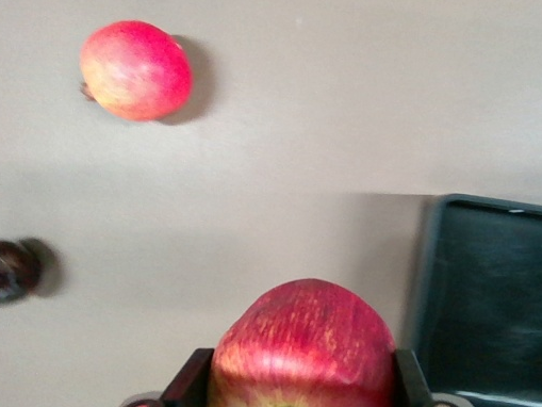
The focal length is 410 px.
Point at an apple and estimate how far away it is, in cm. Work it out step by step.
Pixel: (301, 348)
Opposite edges: (209, 377), (393, 377)
Size in the image = 393 - 209 = 184 px
True size ≈ 6.2 cm
Distance = focal length · true size / size in the image = 410 · 6.2 / 184 = 13.8 cm
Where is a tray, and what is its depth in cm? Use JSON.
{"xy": [518, 305], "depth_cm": 36.6}
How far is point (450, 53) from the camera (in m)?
0.338
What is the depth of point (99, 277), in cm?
39.6
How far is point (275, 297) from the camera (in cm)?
15.8
